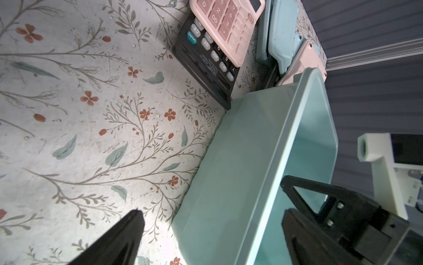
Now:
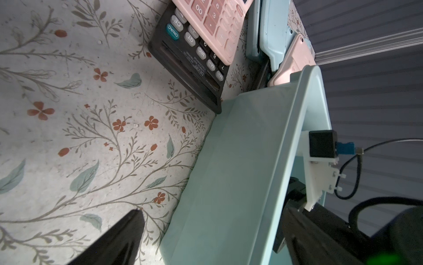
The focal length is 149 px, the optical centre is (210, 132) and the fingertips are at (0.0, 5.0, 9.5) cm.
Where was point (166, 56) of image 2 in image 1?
[186, 58]
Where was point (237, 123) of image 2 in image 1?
[245, 119]
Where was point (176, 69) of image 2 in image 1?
[193, 69]
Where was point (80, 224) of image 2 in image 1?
[111, 193]
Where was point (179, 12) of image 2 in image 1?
[198, 21]
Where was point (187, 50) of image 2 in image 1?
[203, 53]
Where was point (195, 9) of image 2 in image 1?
[211, 18]
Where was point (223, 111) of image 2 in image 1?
[232, 108]
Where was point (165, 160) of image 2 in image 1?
[179, 148]
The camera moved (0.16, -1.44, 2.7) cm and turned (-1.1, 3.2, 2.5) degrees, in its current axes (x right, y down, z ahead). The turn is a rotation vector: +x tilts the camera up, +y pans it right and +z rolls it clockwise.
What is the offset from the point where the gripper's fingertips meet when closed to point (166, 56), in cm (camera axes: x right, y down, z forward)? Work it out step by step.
Match in image 1: (186, 58)
Lens distortion: small
Corrected for the turn = (186, 58) rotated by (1.1, -3.2, -2.5) degrees = (174, 55)
Parallax in x = 174 − 166 = 8 px, too small to triangulate
Depth by eye ≈ 15.3 cm
Right of the camera ≈ -4.6 cm
Down from the camera ≈ -7.3 cm
Offset = (right, down, depth) − fingertips = (-4.6, -7.3, 15.3) − (0.0, 5.0, 9.5) = (-4.6, -12.3, 5.8) cm
Would closing now pinch that exact spot? no
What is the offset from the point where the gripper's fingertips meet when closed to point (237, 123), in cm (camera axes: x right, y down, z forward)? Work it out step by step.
Match in image 1: (245, 119)
Lens distortion: small
Corrected for the turn = (245, 119) rotated by (1.1, -3.2, -2.5) degrees = (236, 115)
Parallax in y = 115 − 123 = -8 px, too small to triangulate
Depth by eye ≈ 19.8 cm
Right of the camera ≈ 3.6 cm
Down from the camera ≈ -1.0 cm
Offset = (right, down, depth) − fingertips = (3.6, -1.0, 19.8) − (0.0, 5.0, 9.5) = (3.6, -6.0, 10.3) cm
Would closing now pinch that exact spot? no
